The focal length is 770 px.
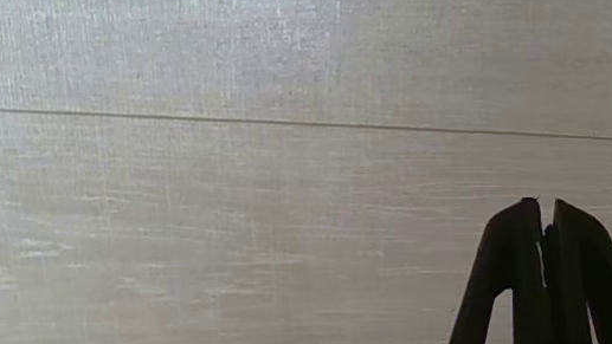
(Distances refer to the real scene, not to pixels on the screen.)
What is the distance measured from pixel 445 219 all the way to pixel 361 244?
54mm

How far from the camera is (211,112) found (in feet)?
1.54

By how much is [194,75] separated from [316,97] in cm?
6.9

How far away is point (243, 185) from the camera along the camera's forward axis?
1.566ft

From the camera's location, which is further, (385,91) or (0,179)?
(0,179)

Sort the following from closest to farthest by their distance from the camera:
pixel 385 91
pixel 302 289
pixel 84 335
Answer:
pixel 385 91 < pixel 302 289 < pixel 84 335

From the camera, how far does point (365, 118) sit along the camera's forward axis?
45.0cm

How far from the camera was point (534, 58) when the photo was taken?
16.51 inches

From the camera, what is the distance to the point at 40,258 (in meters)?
0.52

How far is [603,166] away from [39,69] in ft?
1.07

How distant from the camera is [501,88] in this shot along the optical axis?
42.7 centimetres

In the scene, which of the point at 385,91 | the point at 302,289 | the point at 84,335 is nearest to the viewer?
the point at 385,91

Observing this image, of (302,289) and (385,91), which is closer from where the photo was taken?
(385,91)

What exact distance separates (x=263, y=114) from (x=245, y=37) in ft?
0.14

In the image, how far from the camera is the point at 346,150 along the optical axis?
0.46 metres

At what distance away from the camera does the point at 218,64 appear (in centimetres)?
46.1

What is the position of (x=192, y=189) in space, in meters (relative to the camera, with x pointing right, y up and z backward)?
(-0.064, -0.012, -0.486)

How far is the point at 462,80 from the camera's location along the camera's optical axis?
43.2 cm

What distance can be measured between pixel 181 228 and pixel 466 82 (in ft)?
0.64

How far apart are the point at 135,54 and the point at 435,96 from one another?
17.0 cm

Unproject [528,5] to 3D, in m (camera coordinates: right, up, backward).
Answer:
(0.121, 0.091, -0.413)

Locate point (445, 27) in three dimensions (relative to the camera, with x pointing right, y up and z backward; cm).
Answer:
(7.8, 8.0, -42.6)

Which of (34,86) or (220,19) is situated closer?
(220,19)
